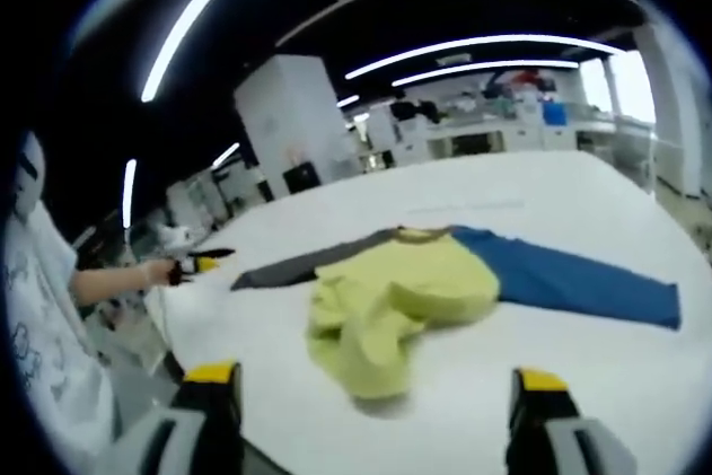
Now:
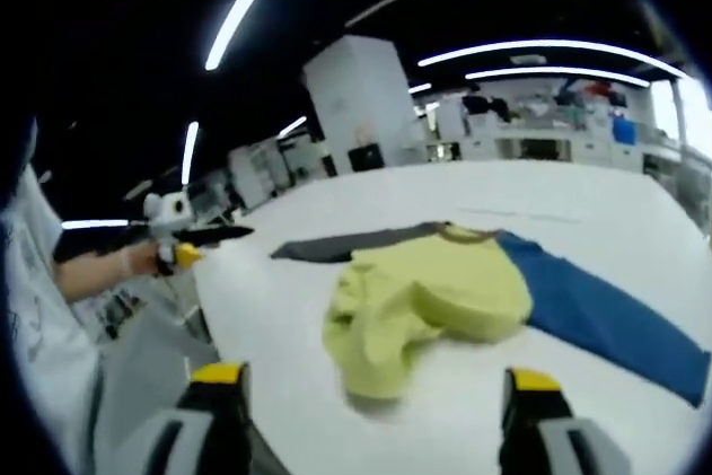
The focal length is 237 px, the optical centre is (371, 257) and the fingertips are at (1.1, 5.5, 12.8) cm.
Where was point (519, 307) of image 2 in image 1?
[489, 288]
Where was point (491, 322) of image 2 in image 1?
[468, 305]
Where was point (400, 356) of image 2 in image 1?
[398, 354]
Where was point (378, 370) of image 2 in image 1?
[381, 371]
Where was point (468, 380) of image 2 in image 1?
[463, 360]
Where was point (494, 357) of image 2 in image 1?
[479, 335]
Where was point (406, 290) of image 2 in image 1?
[386, 292]
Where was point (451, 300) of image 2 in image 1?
[428, 293]
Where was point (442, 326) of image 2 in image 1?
[425, 319]
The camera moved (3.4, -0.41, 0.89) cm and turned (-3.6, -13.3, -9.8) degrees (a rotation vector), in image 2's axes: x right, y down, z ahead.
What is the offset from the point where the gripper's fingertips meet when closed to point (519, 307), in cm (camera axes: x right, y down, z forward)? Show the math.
Match in image 1: (489, 288)
Lens distortion: too large to triangulate
Depth ~ 23.5 cm
Right of the camera ~ 17.4 cm
Down from the camera ~ 5.9 cm
From the fingertips = (right, down, depth) - fingertips = (17.4, 5.9, 23.5) - (1.1, 5.5, 12.8) = (16.3, 0.4, 10.7) cm
If I closed now, would that point be between the fingertips? no
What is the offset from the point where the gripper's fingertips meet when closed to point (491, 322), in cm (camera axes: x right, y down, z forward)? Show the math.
Match in image 1: (468, 305)
Lens distortion: too large to triangulate
Depth ~ 22.0 cm
Right of the camera ~ 12.6 cm
Down from the camera ~ 6.8 cm
From the fingertips = (right, down, depth) - fingertips = (12.6, 6.8, 22.0) - (1.1, 5.5, 12.8) = (11.5, 1.3, 9.2) cm
If I closed now, would that point be between the fingertips? no
